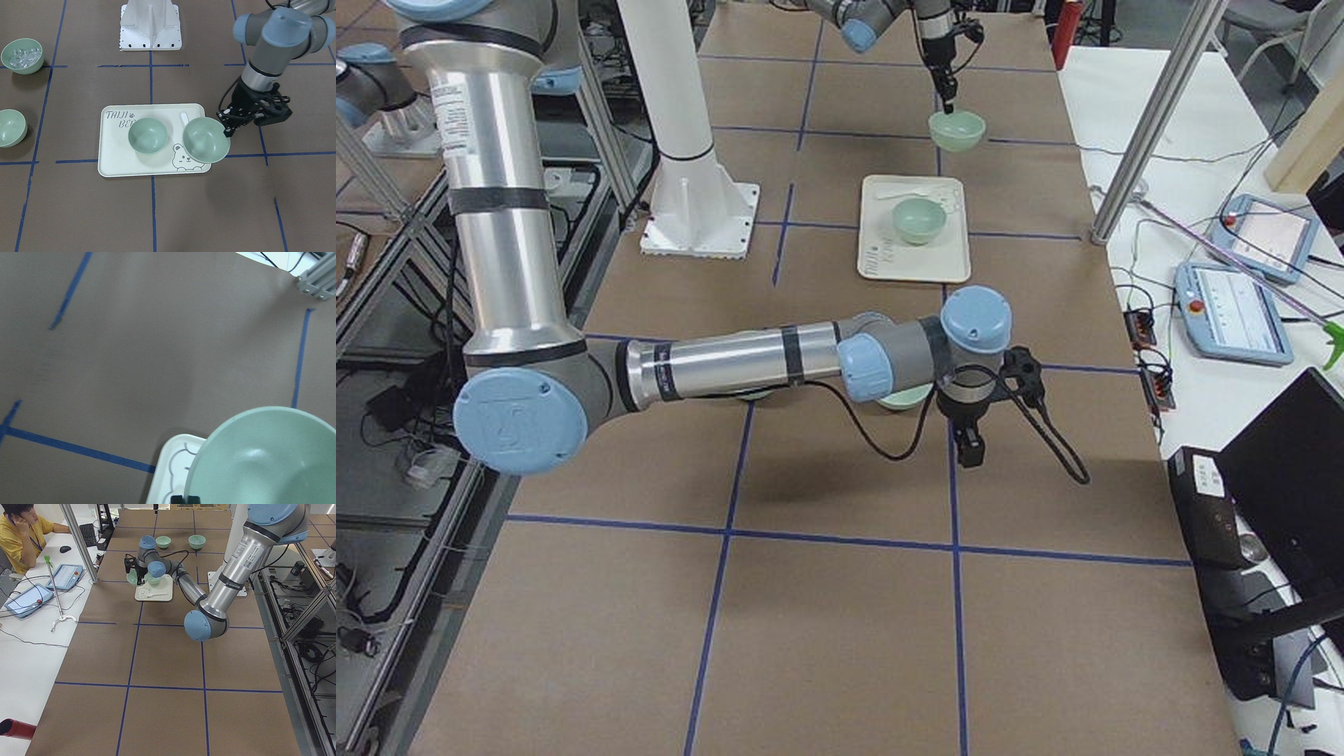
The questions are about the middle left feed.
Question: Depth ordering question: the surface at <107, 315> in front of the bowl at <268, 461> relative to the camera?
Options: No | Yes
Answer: No

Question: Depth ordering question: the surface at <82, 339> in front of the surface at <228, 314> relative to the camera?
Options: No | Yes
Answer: Yes

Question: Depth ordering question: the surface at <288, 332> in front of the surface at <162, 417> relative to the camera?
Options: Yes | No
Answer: No

